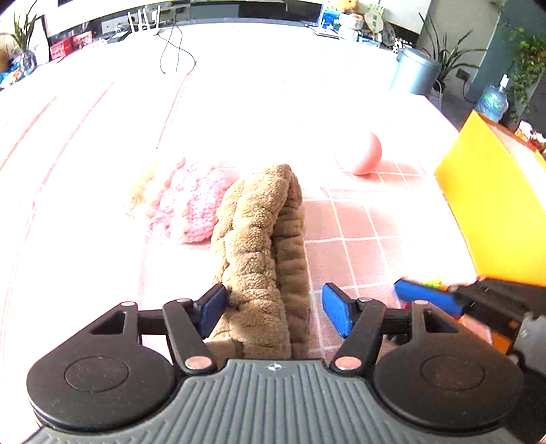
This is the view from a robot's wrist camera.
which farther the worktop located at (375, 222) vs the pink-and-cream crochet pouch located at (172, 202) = The worktop
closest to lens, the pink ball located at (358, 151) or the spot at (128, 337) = The spot at (128, 337)
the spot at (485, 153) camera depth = 203 mm
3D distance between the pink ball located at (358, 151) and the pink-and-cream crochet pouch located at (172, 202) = 188 mm
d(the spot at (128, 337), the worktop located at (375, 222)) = 235 mm
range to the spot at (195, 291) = 186 mm
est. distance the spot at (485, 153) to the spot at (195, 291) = 326 mm
